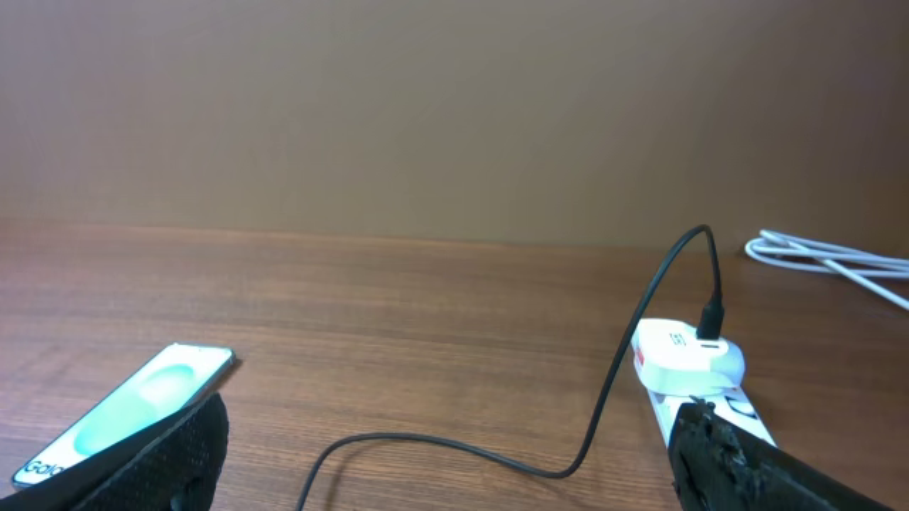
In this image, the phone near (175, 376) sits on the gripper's left.
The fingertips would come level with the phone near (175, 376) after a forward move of 22.5 cm.
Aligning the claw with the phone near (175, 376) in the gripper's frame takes 22.6 cm left and 17.6 cm down.
